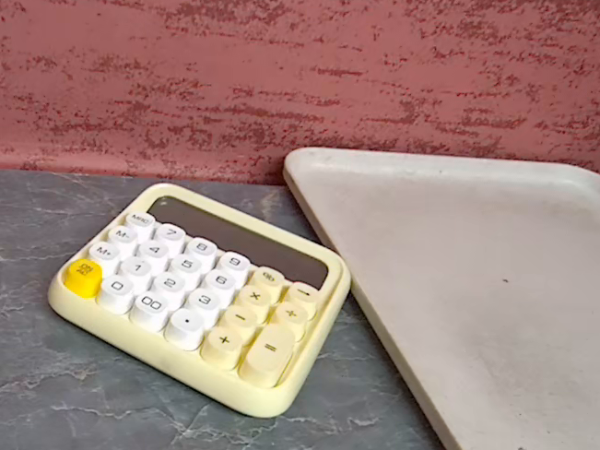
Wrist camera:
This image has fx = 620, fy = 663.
Prompt: Does the gap between the lens and the spot at (141, 226) exceed 8 in?
A. No
B. Yes
Response: B

Prompt: Estimate depth: the spot at (255, 184).
A. 41.5 in
B. 9.5 in
C. 4.5 in
D. 19.8 in
Response: D

Prompt: From the spot at (141, 226), how far is the spot at (255, 163)?
A. 73.4 in
B. 6.9 in
C. 15.2 in
D. 33.4 in
Response: B

Prompt: Figure out whether the spot at (569, 420) or the spot at (255, 163) is nearer the camera.
A. the spot at (569, 420)
B. the spot at (255, 163)
Response: A

